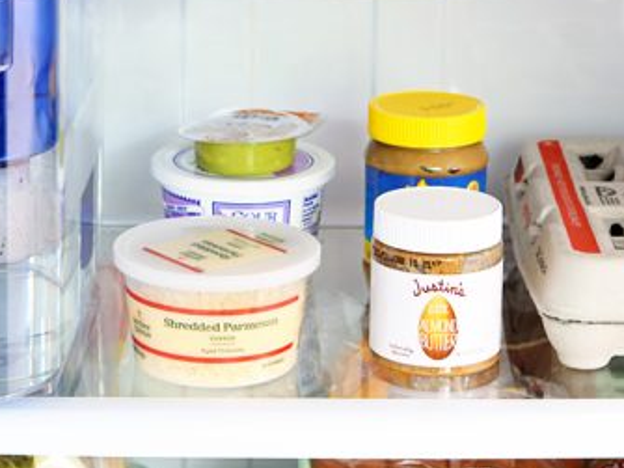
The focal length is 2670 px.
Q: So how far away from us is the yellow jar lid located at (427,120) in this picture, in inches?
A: Roughly 67.0 inches from the viewpoint.
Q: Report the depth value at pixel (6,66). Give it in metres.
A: Pixel (6,66) sits about 1.504 metres away.
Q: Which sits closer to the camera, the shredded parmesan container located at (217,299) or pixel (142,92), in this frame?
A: The shredded parmesan container located at (217,299) is the nearer one.
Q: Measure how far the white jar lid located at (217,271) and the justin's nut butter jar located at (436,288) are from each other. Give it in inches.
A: Around 5.1 inches.
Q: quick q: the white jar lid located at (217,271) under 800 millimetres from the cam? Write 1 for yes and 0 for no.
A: 0
